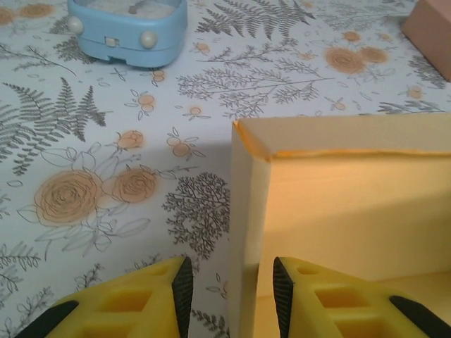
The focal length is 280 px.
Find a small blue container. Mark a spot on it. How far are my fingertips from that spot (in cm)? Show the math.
Where the fingertips would meet: pixel (233, 269), depth ≈ 9.4 cm
Small blue container: pixel (144, 42), depth ≈ 21.5 cm
Forward = object depth - fingertip depth = 21.5 - 9.4 = 12.1 cm
Right of the fingertips ≈ -6.7 cm
Down from the fingertips ≈ -13.4 cm
Total distance = sqrt(forward^2 + right^2 + down^2) = sqrt(12.1^2 + (-6.7)^2 + (-13.4)^2) = 19.3 cm
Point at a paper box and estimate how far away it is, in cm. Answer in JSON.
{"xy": [347, 195], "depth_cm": 13.0}
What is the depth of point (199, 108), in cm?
23.1
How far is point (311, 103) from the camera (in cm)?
25.0
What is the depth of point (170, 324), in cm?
6.6
